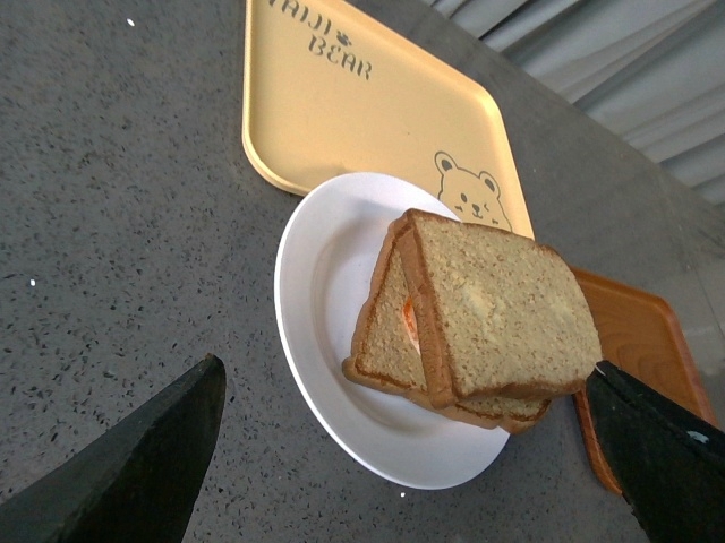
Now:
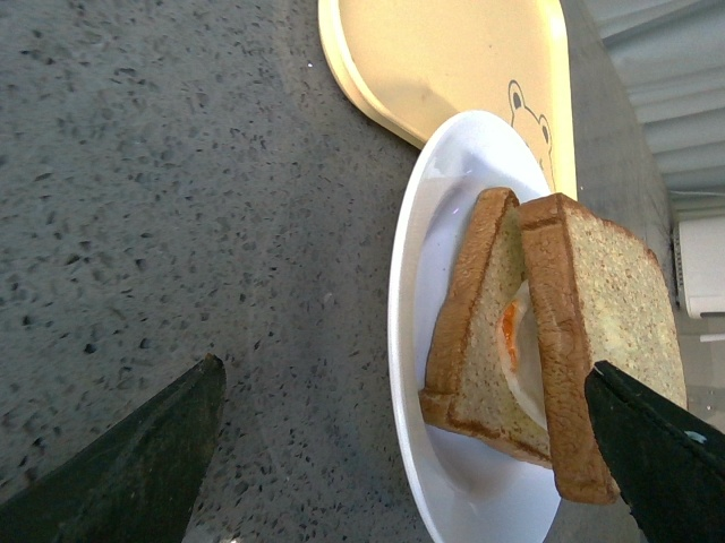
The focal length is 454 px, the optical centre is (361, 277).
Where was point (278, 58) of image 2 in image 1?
[220, 169]
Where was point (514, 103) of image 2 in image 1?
[443, 167]
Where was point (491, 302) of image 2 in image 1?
[395, 294]
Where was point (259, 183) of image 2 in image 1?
[209, 231]
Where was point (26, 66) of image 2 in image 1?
[91, 191]
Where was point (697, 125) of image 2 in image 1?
[717, 151]
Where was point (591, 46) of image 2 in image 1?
[556, 112]
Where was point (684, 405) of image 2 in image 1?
[596, 361]
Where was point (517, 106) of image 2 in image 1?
[446, 169]
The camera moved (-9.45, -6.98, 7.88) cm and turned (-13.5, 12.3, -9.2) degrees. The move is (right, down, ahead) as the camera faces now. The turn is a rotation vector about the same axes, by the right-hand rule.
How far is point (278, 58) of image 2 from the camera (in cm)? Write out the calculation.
Match in image 1: (220, 169)
Lens distortion: small
With the camera's turn undone = (220, 169) rotated by (13.5, -12.3, 9.2) degrees = (116, -7)
Shift in x = 116 - 278 = -162 px
Pixels from centre = 116 - 361 = -245 px
Depth = (focal length * move right - pixels from centre * move ahead) / shift = (454 * (-9.45) - (-245) * 7.88) / (-162) = (-4290.3 - (-1930.6)) / (-162) = -2359.7 / (-162) = 14.6 cm
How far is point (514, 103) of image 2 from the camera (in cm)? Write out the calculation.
Match in image 1: (443, 167)
Lens distortion: small
With the camera's turn undone = (443, 167) rotated by (13.5, -12.3, 9.2) degrees = (374, 56)
Shift in x = 374 - 514 = -140 px
Pixels from centre = 374 - 361 = 13 px
Depth = (focal length * move right - pixels from centre * move ahead) / shift = (454 * (-9.45) - 13 * 7.88) / (-140) = (-4290.3 - 102.44) / (-140) = -4392.74 / (-140) = 31.4 cm
